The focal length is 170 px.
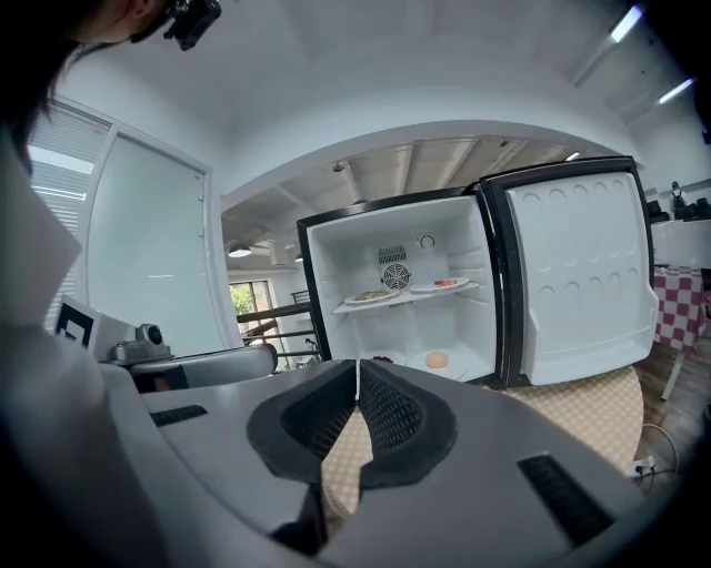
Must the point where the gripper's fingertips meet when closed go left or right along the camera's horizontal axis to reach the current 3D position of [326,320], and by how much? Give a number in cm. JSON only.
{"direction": "left", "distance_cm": 6.1}

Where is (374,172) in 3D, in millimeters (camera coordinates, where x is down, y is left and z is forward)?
(-2542, -413, 3487)

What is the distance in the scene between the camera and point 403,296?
402 mm

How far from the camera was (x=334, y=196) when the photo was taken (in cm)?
388.5

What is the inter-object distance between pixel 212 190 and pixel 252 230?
9.086 ft

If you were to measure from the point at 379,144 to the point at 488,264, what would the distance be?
4.671ft

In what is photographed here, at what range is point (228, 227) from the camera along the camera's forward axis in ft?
10.559

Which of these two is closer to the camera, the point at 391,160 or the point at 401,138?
the point at 401,138

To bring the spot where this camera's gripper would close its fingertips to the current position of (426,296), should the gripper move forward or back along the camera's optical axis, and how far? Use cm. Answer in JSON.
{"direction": "forward", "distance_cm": 25.7}

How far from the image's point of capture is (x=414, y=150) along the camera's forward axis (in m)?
2.823

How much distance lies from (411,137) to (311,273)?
1530 millimetres

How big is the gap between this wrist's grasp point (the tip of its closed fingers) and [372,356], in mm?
452

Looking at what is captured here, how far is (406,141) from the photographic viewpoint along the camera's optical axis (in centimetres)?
116.4

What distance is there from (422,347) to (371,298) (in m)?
0.294

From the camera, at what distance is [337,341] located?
379 millimetres

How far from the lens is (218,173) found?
120.6 cm

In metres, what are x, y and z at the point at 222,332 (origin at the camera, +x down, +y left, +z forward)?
(0.398, 1.055, 1.082)

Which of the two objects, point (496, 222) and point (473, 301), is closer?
point (496, 222)

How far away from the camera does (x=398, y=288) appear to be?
0.520 m

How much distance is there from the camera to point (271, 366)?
0.444ft

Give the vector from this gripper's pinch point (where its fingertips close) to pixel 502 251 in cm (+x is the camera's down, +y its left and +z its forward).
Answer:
(-11.0, -28.1, 14.9)

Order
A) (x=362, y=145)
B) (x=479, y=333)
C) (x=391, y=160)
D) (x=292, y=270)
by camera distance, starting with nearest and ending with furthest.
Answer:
1. (x=479, y=333)
2. (x=362, y=145)
3. (x=391, y=160)
4. (x=292, y=270)

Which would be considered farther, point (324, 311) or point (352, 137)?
point (352, 137)

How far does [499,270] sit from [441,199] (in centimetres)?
19.0

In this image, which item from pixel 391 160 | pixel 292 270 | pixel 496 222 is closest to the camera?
pixel 496 222

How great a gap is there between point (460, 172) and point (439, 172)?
1.710 feet

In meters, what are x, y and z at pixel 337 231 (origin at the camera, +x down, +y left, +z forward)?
(-0.116, 0.046, 0.376)
